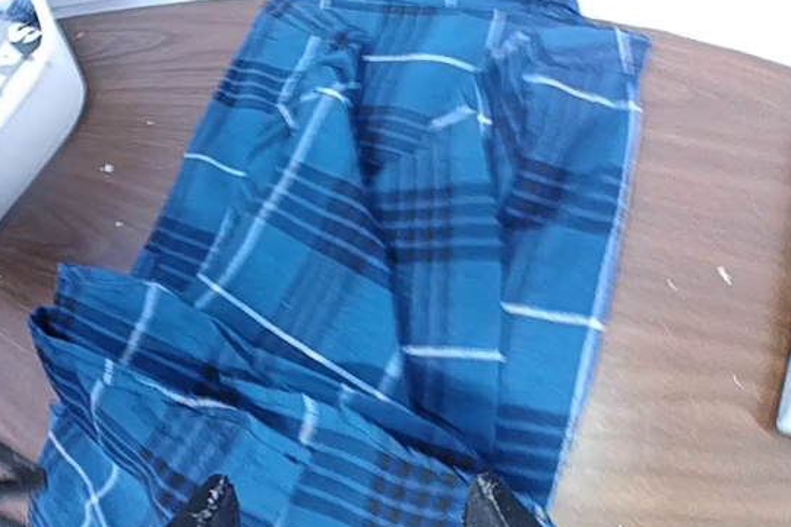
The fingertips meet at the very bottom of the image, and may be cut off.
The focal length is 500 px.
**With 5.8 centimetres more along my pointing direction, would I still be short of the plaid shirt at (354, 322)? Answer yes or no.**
yes

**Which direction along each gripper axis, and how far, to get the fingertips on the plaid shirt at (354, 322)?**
0.3 centimetres to the right, 4.0 centimetres down and 13.1 centimetres forward

